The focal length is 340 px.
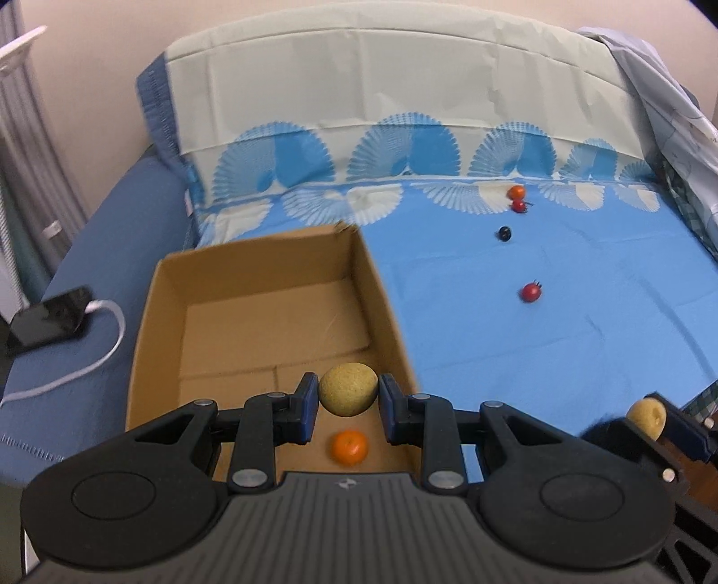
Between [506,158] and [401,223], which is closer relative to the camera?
[401,223]

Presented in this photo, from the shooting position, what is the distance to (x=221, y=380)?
406 millimetres

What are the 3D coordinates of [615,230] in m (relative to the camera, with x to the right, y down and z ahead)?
(0.649, -0.170, 0.612)

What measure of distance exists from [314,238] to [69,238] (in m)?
0.778

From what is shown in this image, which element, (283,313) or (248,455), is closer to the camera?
(248,455)

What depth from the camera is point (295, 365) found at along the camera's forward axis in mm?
423

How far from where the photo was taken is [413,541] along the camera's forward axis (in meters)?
0.043

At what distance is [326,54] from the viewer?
54.2 cm

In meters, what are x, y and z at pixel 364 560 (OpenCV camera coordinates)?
(0.002, 0.040, 0.039)

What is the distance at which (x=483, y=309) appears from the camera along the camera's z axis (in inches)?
19.62

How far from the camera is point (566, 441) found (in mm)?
65

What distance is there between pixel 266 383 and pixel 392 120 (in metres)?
0.582

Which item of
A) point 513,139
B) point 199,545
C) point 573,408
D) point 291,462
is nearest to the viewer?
point 199,545

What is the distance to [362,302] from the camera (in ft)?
1.546

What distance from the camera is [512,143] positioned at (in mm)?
696

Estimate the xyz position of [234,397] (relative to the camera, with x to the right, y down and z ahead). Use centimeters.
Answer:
(-14.6, 12.3, 39.2)

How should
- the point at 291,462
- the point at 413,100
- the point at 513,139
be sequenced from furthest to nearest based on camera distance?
1. the point at 513,139
2. the point at 413,100
3. the point at 291,462

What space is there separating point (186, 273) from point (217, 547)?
46.3 cm

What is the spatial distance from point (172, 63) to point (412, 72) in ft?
1.687

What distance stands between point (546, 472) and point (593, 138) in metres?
1.042

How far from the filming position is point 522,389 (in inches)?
15.81

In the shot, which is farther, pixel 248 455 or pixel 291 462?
pixel 291 462

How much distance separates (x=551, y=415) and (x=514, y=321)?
16.3 centimetres
